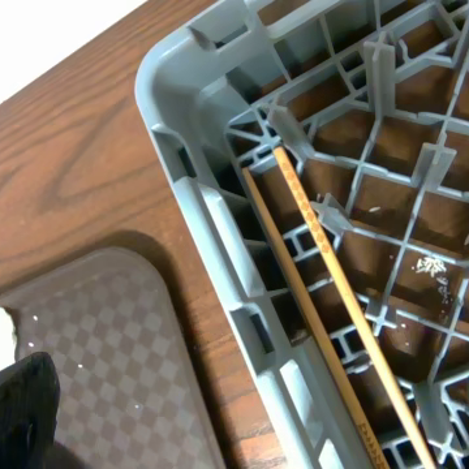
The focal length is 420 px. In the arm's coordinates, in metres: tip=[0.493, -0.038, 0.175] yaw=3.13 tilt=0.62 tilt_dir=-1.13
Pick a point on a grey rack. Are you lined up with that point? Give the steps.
Grey rack: pixel (214, 67)
Going straight down, the gripper lands at: (342, 324)
Error right in the picture ≈ -0.060 m
Error up in the picture ≈ 0.140 m
Picture right, in the arm's axes = (cos(yaw), sin(yaw)) = (cos(3.13), sin(3.13)) = (-1.000, 0.012)
Picture up, in the arm's axes = (-sin(yaw), cos(yaw)) = (-0.012, -1.000)
Move = error right × picture right + error up × picture up = -0.060 × (-1.000, 0.012) + 0.140 × (-0.012, -1.000) = (0.058, -0.141) m
Target = tip + move = (0.493, -0.038) + (0.058, -0.141) = (0.551, -0.179) m
Length of the move = √(0.058² + (-0.141)²) = 0.152 m
Lined up (within 0.02 m)? 0.152 ≥ 0.02, so no
